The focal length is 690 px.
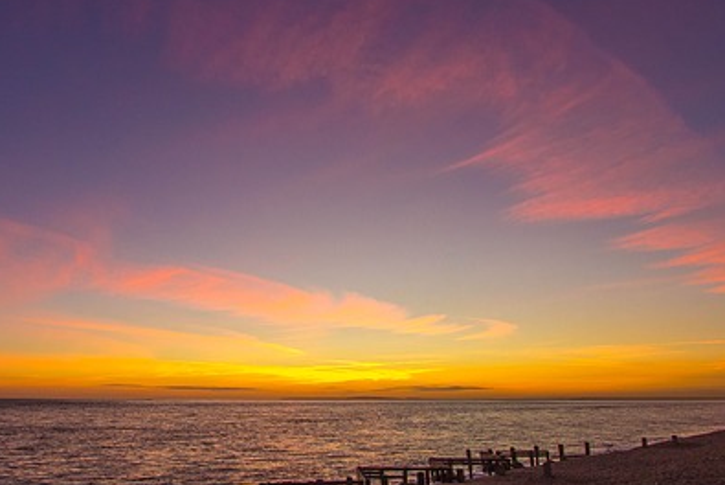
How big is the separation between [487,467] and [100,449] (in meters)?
41.9

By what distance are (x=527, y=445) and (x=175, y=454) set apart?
36822mm

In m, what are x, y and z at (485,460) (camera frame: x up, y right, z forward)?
(-12.90, 7.12, 41.47)

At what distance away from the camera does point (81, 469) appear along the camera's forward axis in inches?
1914

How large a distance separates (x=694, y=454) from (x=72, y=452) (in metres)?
50.9

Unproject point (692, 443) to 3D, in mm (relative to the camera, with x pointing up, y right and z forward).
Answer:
(-14597, 23504, 52296)

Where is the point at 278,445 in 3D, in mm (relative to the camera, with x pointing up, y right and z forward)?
(-22766, -9513, 76102)

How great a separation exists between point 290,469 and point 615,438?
45.7 metres

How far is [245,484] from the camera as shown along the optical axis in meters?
43.0

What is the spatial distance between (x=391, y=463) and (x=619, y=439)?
112 ft

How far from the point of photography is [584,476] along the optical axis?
3221 centimetres

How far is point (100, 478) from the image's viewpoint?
43.5m

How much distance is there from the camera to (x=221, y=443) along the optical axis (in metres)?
76.7

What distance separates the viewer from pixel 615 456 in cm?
4335

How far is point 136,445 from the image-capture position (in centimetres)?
7246

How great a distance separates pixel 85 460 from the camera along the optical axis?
55.8 meters

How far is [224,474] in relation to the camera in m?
47.7
